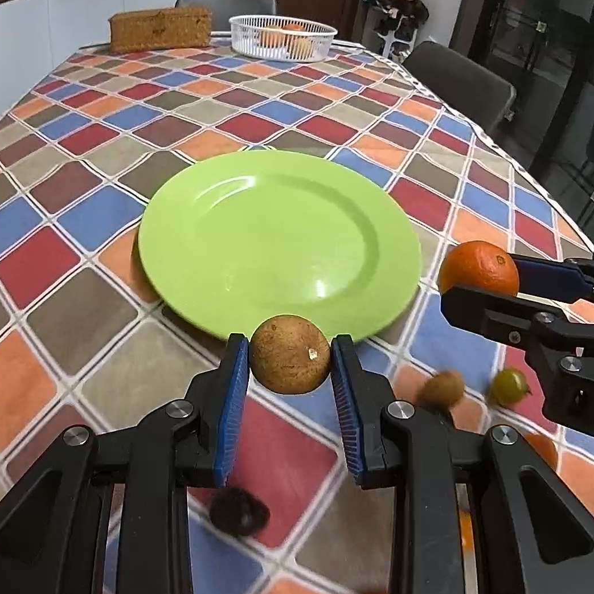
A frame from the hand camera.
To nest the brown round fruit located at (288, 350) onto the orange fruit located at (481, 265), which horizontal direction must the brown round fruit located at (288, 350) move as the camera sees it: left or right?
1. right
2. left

1

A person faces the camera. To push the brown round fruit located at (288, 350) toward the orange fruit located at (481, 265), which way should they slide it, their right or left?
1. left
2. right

1

